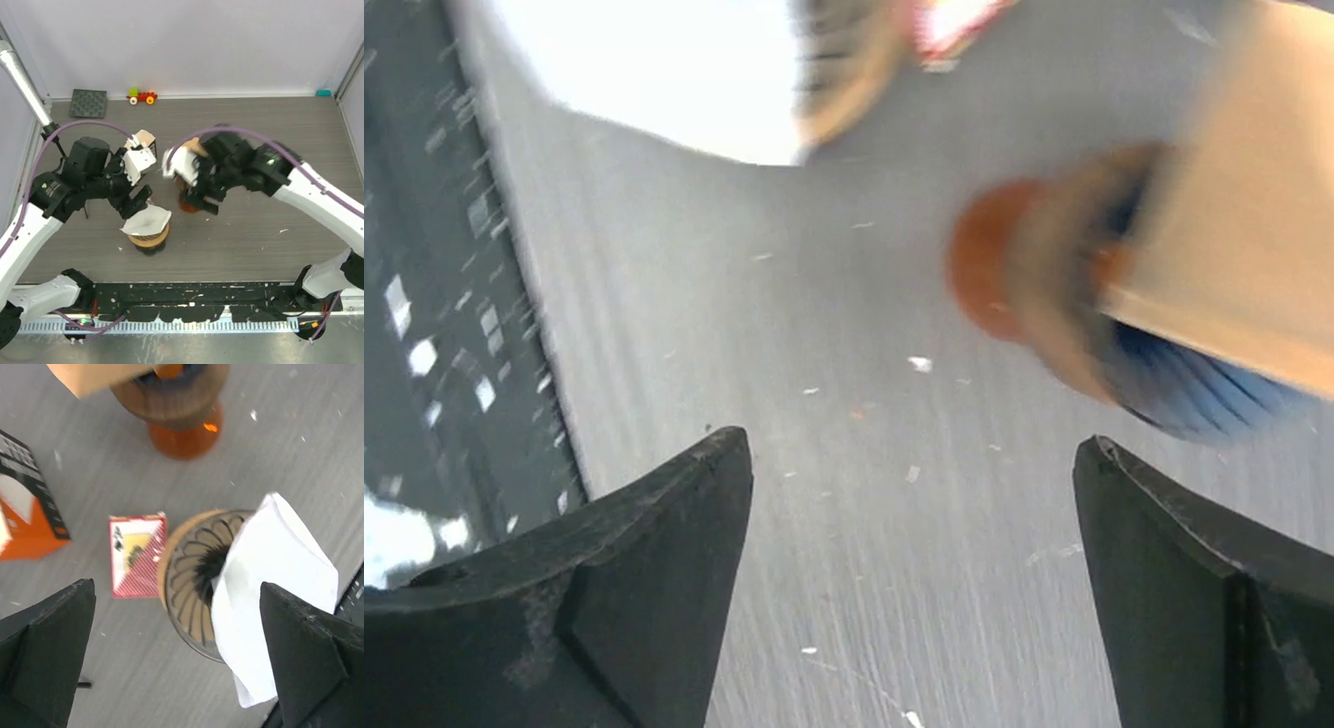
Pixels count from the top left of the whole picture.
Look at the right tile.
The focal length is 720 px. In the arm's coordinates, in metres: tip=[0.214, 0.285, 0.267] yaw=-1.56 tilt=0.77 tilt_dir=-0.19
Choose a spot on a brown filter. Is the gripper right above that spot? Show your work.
Brown filter: pixel (1306, 273)
Where the gripper would land: (832, 341)
Offset right in the image ≈ 0.122 m
Offset up in the image ≈ 0.037 m
Image right, in the arm's axes = (cos(yaw), sin(yaw)) = (cos(-1.56), sin(-1.56)) = (0.011, -1.000)
Image up, in the arm's axes = (-sin(yaw), cos(yaw)) = (1.000, 0.011)
Move = offset right · image right + offset up · image up = 0.122 · (0.011, -1.000) + 0.037 · (1.000, 0.011) = (0.038, -0.122) m
Target = tip + move = (0.214, 0.285) + (0.038, -0.122) = (0.252, 0.163) m
Distance to move = √(0.038² + (-0.122)²) = 0.128 m
Lined up (within 0.02 m)? 0.128 ≥ 0.02, so no
